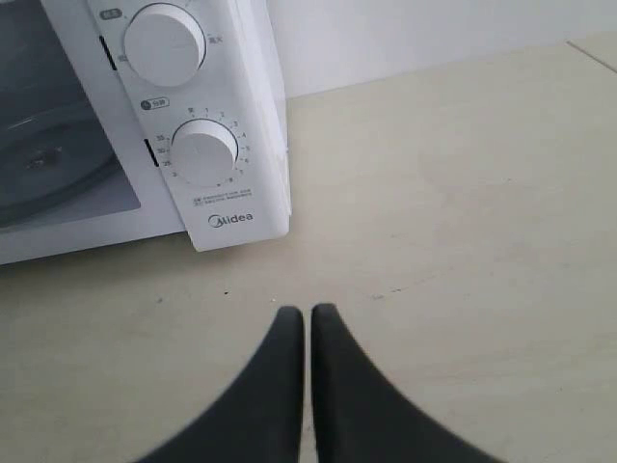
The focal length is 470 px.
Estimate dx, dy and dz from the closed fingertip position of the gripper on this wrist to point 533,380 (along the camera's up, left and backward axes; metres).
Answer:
(-0.062, -0.127, -0.153)

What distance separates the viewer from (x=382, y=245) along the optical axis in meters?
0.386

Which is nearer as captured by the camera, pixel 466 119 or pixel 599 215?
pixel 599 215

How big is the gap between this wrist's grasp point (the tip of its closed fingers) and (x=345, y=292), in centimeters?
23.6

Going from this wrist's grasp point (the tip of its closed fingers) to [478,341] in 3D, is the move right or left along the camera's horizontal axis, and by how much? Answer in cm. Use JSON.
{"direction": "right", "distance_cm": 10.6}

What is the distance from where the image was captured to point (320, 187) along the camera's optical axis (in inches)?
18.43

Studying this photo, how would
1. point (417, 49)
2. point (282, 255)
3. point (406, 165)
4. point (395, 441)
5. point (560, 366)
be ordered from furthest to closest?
point (417, 49) → point (406, 165) → point (282, 255) → point (560, 366) → point (395, 441)

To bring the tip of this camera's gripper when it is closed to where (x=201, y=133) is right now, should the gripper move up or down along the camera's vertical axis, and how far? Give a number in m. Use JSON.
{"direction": "up", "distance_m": 0.086}

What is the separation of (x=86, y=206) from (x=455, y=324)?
29.9 centimetres

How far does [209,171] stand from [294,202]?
0.456ft

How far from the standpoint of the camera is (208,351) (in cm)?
33.3

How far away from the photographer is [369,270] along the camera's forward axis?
0.366m

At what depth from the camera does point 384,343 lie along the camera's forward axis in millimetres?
311

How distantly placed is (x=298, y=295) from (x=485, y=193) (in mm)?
187

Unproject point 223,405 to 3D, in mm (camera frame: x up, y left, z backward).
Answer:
(-30, 13, -75)

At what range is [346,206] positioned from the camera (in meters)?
0.435

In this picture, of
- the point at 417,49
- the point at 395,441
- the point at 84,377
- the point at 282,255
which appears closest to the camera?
the point at 395,441

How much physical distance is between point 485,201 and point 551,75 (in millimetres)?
251

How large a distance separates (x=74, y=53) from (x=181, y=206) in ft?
0.411

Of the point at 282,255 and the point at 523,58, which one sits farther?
the point at 523,58

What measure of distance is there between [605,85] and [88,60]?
1.675ft

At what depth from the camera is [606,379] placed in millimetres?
265

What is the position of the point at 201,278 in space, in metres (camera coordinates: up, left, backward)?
(-0.055, 0.088, -0.396)

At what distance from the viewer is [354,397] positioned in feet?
0.248

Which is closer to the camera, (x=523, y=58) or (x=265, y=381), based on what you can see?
(x=265, y=381)

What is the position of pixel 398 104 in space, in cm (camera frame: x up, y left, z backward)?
(13.0, -11.1, -57.6)

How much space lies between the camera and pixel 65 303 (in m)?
0.404
